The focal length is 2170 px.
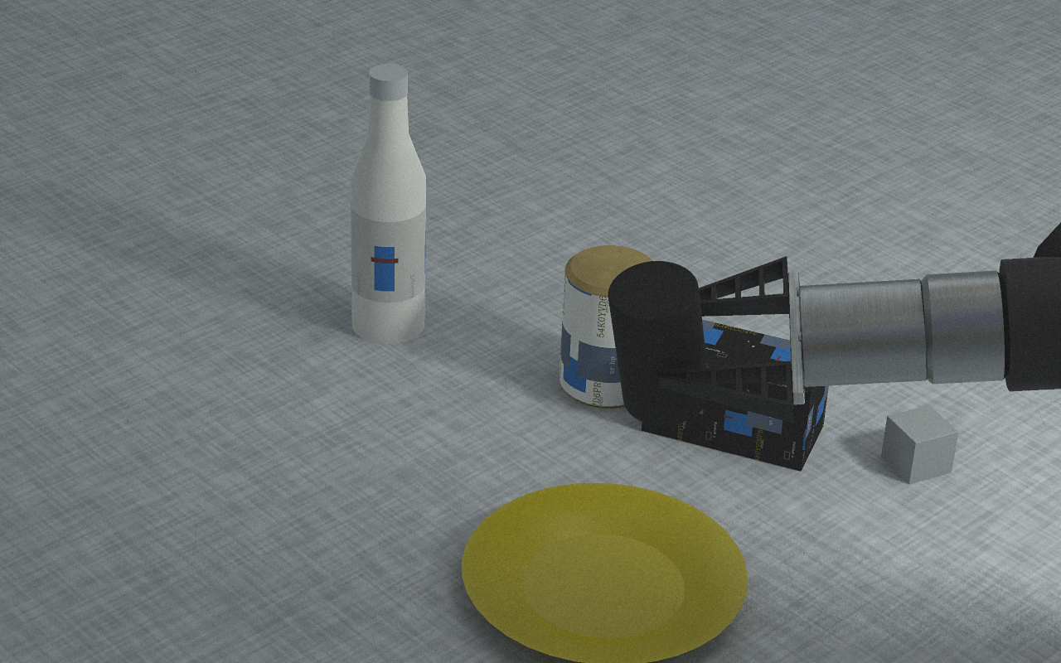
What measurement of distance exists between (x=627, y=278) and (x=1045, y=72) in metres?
1.258

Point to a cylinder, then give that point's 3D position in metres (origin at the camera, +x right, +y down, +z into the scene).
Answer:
(656, 338), at (0.064, 0.004, 1.099)

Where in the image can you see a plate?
(604, 573)

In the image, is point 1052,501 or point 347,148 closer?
point 1052,501

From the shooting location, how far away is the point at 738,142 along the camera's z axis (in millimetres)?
2096

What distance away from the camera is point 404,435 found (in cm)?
166.9

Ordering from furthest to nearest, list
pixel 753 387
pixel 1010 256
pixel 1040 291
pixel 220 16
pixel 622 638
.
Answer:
1. pixel 220 16
2. pixel 1010 256
3. pixel 753 387
4. pixel 622 638
5. pixel 1040 291

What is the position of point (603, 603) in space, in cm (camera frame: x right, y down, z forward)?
(5.0, 18.8, 150.3)

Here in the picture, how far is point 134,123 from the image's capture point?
82.05 inches

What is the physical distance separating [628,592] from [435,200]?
576mm

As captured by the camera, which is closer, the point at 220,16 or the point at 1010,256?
the point at 1010,256

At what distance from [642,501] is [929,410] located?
9.51 inches

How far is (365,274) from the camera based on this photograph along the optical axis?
5.726 ft

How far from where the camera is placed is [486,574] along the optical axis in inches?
59.45

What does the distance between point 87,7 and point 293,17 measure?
8.59 inches

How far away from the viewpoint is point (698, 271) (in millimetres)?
1890

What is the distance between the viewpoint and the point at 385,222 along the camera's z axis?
1713mm

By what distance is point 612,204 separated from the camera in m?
1.984

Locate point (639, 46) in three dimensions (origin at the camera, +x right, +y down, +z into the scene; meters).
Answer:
(0.114, -0.297, 2.268)
